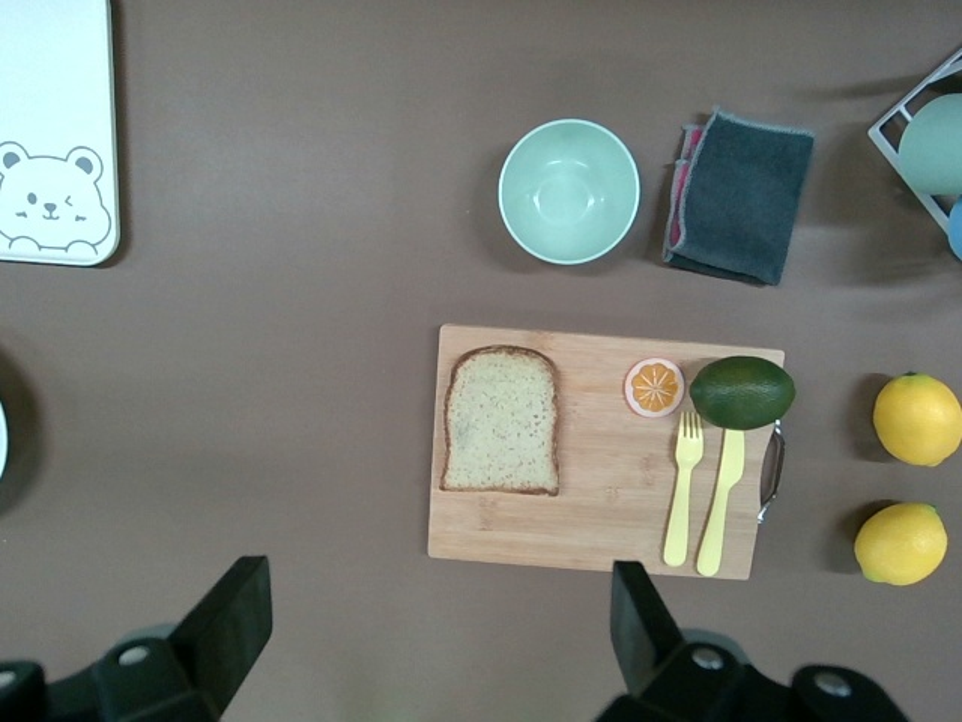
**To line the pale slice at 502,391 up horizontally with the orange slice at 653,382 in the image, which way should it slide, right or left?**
Right.

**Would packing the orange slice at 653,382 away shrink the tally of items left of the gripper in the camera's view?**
No.

